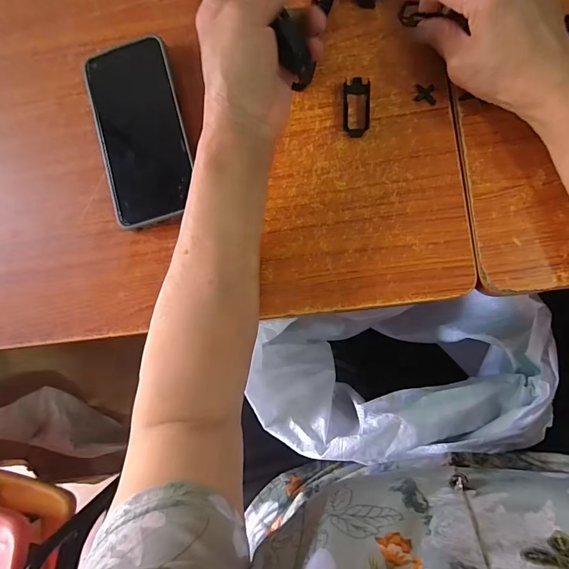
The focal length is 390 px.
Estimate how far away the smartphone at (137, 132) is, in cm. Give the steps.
Opposite edges: (122, 44), (162, 221)
Physical span across the line of sight ≈ 15.9 cm
Span in pixels = √((162 − 122)² + (221 − 44)²) = 181 px
Distance = focal length × physical span ÷ span in pixels = 390 × 15.9 ÷ 181 = 34.3 cm
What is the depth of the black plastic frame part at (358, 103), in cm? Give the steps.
Opposite edges: (356, 77), (356, 138)
Physical span across the line of sight ≈ 5.2 cm
Span in pixels = 138 − 77 = 61 px
Distance = focal length × physical span ÷ span in pixels = 390 × 5.2 ÷ 61 = 33.2 cm
